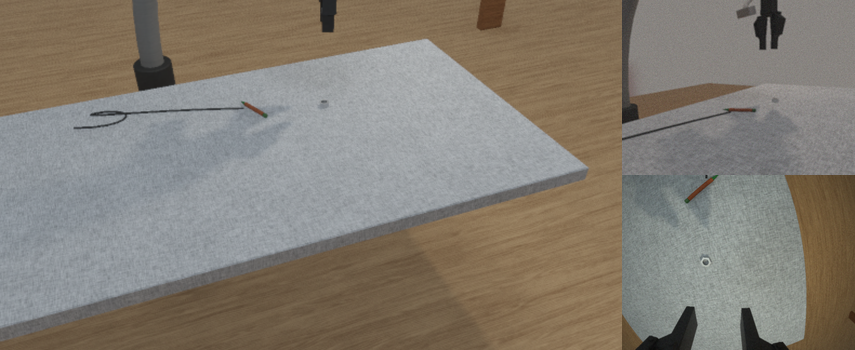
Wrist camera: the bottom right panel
(1) What is the projected distance from the fingertips to the nut located at (704, 264) along the approach direction?
A) 24.5 inches B) 6.2 inches C) 15.5 inches D) 9.8 inches
Solution: B)
(2) How far is the pen located at (700, 189) from where the picture was taken?
A) 8.4 inches B) 5.3 inches
Solution: A)
(3) In the wrist view, how should the gripper be shifted to sit in line with the nut located at (704, 264)?
A) 1.6 inches to the right and 0.0 inches up B) 1.6 inches to the left and 0.0 inches up
Solution: B)
(4) Does the end effector have to travel left to line up with the pen located at (700, 189)?
A) No B) Yes
Solution: B)
